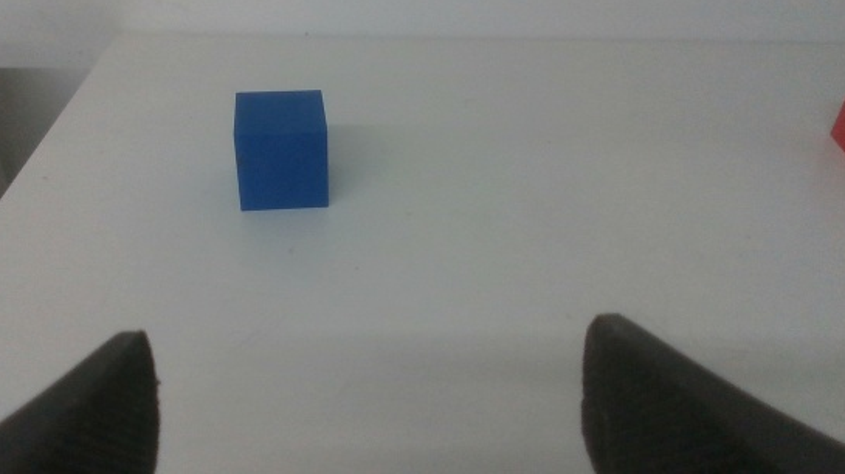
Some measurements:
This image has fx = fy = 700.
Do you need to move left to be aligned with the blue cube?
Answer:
Yep.
